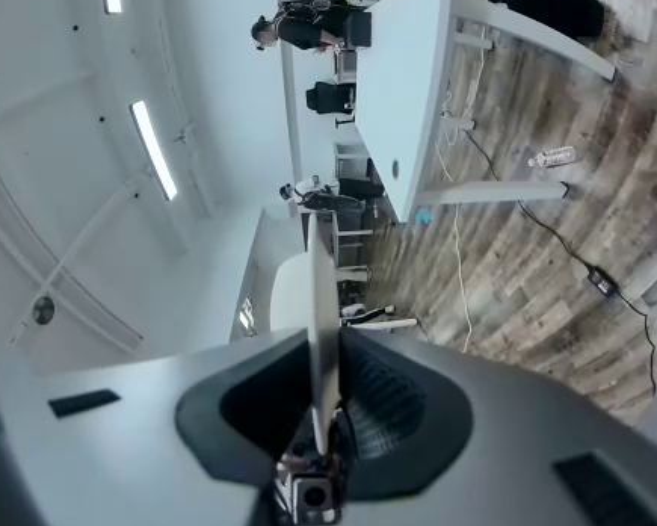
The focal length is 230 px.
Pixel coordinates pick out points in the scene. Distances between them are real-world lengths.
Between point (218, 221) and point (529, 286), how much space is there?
169.31 inches

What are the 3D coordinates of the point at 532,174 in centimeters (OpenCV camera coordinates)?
(92.4, -35.2, 77.1)

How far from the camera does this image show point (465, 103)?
3.579ft

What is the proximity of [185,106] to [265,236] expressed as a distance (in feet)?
9.686

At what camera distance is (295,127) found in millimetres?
3203

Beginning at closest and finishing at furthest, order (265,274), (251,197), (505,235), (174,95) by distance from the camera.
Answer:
(505,235)
(174,95)
(251,197)
(265,274)

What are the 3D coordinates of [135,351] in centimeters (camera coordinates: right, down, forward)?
(-255.1, 130.1, 251.5)

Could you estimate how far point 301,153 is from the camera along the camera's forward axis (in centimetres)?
355.7

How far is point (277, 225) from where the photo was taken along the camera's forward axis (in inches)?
182.41

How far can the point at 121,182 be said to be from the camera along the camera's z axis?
6.999ft

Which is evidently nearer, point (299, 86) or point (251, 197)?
point (299, 86)

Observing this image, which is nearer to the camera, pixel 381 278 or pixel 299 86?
pixel 299 86

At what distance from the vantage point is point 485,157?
3.484 feet

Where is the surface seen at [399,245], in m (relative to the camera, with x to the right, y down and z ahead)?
(0.879, -0.200, 2.761)

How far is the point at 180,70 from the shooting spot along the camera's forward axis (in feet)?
7.343

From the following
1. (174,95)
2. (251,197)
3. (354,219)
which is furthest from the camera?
(354,219)

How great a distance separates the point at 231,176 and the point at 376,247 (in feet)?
9.530

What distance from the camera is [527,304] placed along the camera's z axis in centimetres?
92.3

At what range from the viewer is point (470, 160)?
1209 mm

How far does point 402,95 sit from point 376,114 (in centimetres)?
27.5

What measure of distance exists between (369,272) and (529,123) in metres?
3.934

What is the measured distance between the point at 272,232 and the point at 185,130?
2613 mm

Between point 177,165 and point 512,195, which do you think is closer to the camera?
point 512,195
